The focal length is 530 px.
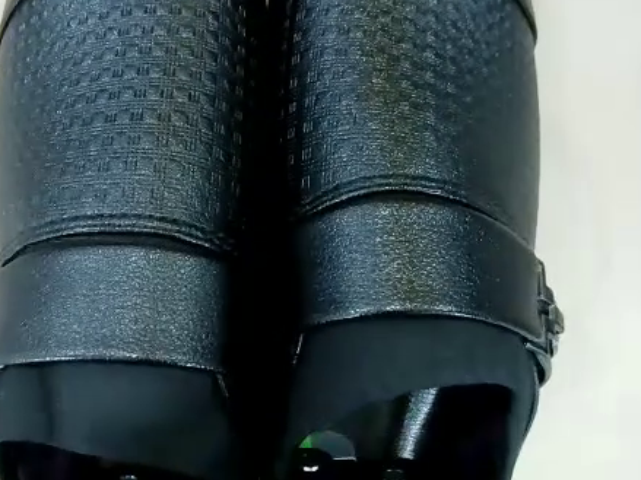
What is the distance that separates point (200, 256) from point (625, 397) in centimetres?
23.2

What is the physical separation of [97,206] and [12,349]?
3.5cm

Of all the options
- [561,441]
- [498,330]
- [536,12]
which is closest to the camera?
[498,330]

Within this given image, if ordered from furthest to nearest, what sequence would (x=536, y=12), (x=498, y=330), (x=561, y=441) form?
(x=561, y=441)
(x=536, y=12)
(x=498, y=330)

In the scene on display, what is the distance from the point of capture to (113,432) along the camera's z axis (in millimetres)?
86

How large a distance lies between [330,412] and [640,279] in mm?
189

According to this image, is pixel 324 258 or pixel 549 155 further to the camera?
pixel 549 155

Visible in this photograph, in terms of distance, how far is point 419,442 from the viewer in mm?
104

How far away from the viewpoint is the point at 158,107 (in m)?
0.110

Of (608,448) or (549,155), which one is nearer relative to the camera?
(549,155)

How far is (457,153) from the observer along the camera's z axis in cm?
11.2

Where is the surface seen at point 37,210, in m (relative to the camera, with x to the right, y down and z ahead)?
(-0.062, -0.007, 0.104)

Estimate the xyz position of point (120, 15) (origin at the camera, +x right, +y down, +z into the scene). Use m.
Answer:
(-0.046, -0.054, 0.111)

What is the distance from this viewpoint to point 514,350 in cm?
10.3

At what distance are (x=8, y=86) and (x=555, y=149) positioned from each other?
0.619 feet

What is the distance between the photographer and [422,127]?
11.2 centimetres

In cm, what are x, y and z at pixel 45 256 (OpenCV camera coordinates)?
(-5.6, 0.3, 9.9)

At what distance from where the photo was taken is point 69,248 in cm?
9.9

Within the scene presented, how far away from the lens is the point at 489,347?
0.100 metres

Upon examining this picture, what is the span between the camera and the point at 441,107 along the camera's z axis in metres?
0.114

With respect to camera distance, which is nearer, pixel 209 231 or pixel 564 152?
pixel 209 231

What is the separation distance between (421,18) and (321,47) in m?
0.025

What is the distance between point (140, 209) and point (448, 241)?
63 millimetres
